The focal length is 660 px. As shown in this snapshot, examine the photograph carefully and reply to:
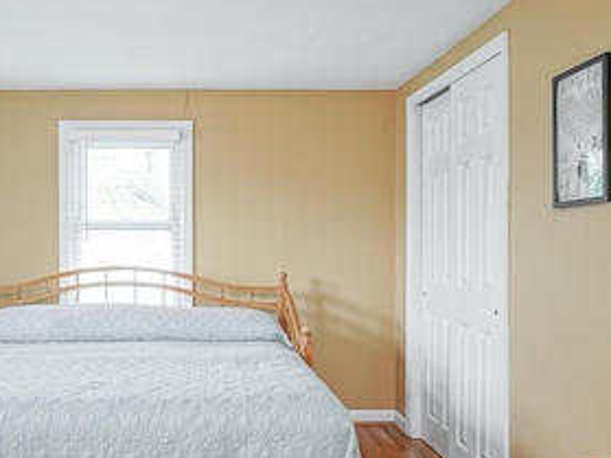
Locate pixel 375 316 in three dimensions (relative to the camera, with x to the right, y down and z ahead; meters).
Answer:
(0.45, 0.60, 4.52)

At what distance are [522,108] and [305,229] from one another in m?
1.84

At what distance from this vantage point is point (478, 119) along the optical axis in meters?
3.41

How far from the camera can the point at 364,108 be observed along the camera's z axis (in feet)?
14.9

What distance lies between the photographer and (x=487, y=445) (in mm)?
3206

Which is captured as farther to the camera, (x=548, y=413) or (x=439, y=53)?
(x=439, y=53)

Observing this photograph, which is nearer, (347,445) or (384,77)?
(347,445)

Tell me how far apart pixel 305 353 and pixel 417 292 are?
1017 millimetres

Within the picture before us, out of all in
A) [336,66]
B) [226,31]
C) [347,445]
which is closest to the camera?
[347,445]

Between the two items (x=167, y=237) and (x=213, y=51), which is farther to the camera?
(x=167, y=237)

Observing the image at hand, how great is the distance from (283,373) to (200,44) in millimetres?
1786

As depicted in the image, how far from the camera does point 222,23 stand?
3127 millimetres

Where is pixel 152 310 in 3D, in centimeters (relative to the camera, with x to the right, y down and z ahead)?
(-91, 48, 375)

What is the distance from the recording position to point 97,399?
225cm

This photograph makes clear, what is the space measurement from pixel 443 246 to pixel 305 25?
1.46 metres

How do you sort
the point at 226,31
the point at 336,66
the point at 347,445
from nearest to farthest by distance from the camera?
1. the point at 347,445
2. the point at 226,31
3. the point at 336,66

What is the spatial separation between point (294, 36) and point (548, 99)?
1272mm

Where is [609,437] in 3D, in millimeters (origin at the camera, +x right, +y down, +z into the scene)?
(997, 698, 2319)

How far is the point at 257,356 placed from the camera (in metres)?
3.12

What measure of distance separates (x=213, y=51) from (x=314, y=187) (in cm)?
126

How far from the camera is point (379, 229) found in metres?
4.53

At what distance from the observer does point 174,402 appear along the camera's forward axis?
2283mm

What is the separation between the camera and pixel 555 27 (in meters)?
2.69
